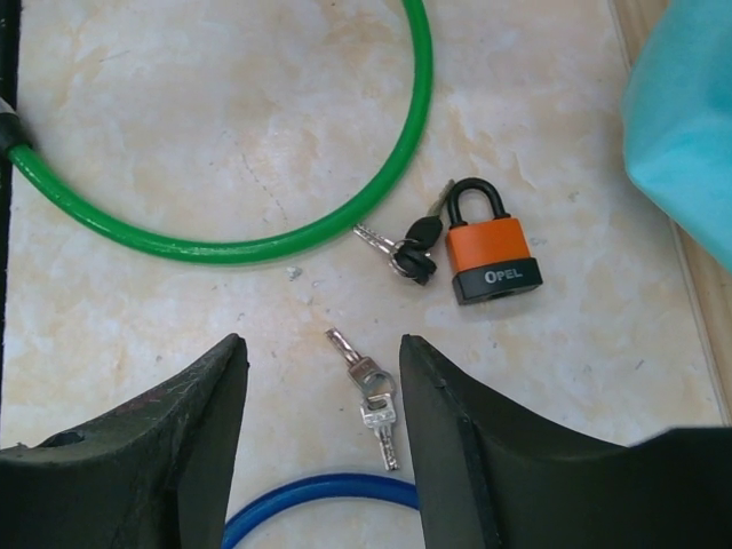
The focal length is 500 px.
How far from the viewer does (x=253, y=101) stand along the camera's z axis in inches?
11.99

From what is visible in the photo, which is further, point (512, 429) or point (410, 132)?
point (410, 132)

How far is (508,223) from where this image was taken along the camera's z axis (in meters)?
0.282

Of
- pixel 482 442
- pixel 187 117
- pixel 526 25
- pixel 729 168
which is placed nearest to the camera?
pixel 482 442

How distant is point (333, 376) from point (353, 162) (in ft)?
0.420

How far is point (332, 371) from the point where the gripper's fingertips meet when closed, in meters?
0.132

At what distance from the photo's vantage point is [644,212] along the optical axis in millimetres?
311

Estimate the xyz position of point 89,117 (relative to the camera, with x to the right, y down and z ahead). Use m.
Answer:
(-0.170, -0.097, 0.294)

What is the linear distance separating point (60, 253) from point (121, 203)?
1.78 inches

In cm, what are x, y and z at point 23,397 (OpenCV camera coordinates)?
(-18.8, 6.8, 25.9)

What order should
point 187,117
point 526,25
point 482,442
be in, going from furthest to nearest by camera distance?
point 526,25 → point 187,117 → point 482,442

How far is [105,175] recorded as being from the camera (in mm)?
287

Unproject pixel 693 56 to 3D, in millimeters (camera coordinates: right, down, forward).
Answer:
(145, -97, 225)

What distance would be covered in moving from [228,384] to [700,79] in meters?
0.252

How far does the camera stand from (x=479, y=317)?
0.951 feet

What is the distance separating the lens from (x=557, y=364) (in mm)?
288

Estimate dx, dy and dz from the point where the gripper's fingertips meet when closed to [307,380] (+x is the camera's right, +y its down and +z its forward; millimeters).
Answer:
(-21, 37, 126)

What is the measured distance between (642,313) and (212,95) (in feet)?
0.956

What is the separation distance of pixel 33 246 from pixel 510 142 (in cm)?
29.3

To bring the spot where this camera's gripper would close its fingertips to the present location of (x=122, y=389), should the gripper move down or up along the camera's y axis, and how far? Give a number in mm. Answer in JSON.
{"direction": "down", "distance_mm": 42}

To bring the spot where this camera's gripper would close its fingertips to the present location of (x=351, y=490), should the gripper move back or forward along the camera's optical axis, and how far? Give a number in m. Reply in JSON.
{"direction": "forward", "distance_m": 0.109}

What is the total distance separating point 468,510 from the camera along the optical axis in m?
0.080

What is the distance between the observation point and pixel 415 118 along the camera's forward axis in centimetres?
30.3

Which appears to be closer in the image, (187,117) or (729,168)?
(729,168)

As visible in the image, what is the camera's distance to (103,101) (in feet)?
0.972

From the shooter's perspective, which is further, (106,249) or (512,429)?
(106,249)

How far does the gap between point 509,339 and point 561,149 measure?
12.5 cm
